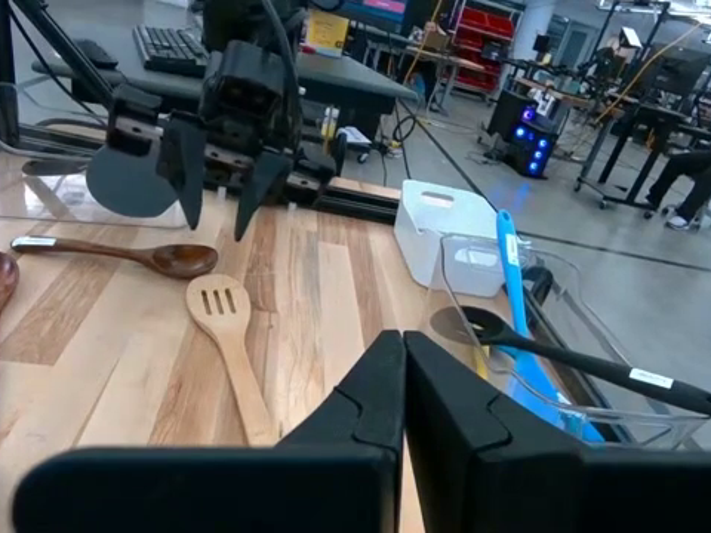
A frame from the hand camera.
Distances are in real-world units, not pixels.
Point 371,390 lies at a distance from point 62,113 of about 0.863 m.
Comparing point 2,166 and point 693,324, the smaller distance from the camera belongs to point 2,166.
Measured from the camera, point 545,73 is 5.001 m away.
